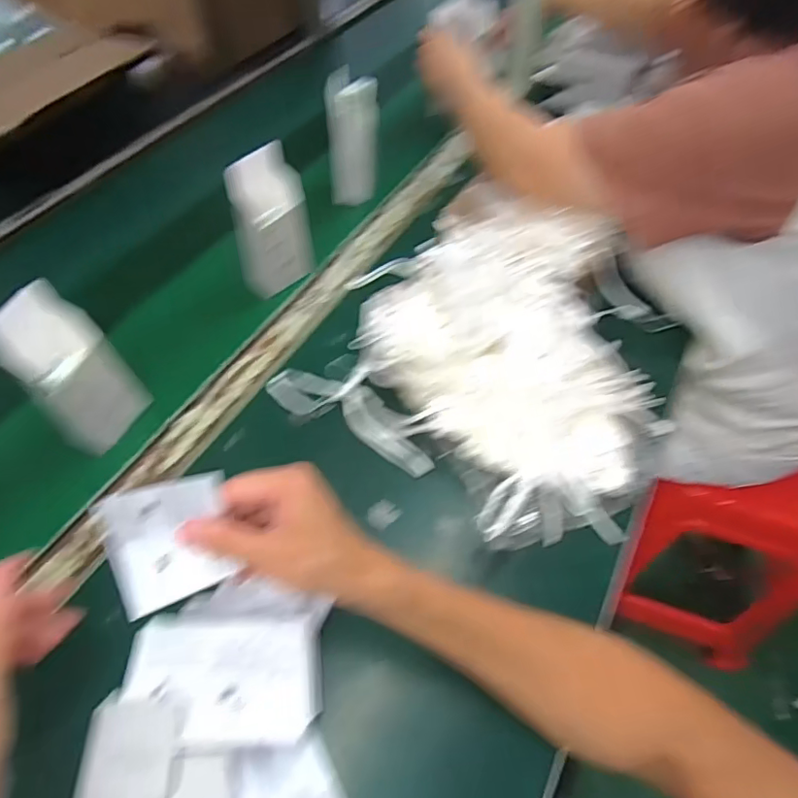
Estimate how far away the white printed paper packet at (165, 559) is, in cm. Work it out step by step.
Edge pixels: (97, 511), (223, 479)
Actual size ≈ 8.7 cm
Size in pixels = √((223 − 97)² + (511 − 479)²) = 130 px
Focal length ≈ 550 px
Distance from the camera = focal length × actual size ÷ size in pixels = 550 × 8.7 ÷ 130 = 36.8 cm
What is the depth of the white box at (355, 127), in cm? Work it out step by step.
Edge pixels: (347, 66), (354, 205)
Actual size ≈ 19.0 cm
Size in pixels = √((354 − 347)² + (205 − 66)²) = 139 px
Distance from the camera = focal length × actual size ÷ size in pixels = 550 × 19.0 ÷ 139 = 75.2 cm
